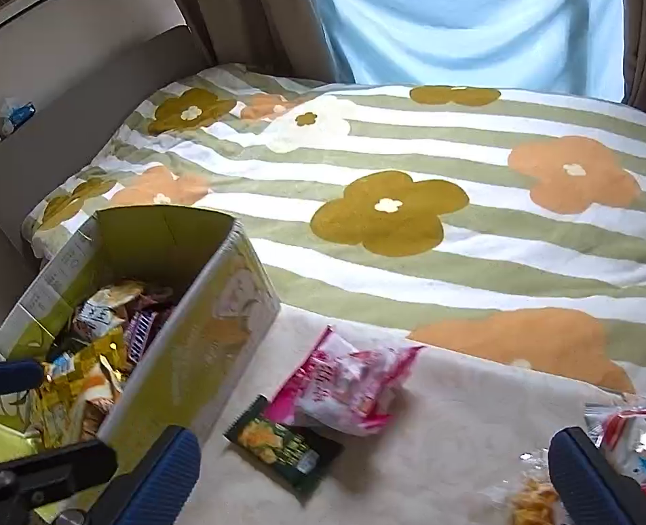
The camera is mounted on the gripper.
The extra depth of the spot at pixel (199,79) over the spot at pixel (264,210) is 55 cm.
Comparing the spot at pixel (239,168) with the spot at pixel (297,261), the nearer to the camera is the spot at pixel (297,261).
Seen from the camera, the spot at pixel (562,5) lies further off than the spot at pixel (254,506) by about 68 cm.
The camera sees the spot at pixel (369,460) at a depth of 30 cm.
Between the spot at pixel (297,261) and the spot at pixel (199,79), the distance is 110 cm.
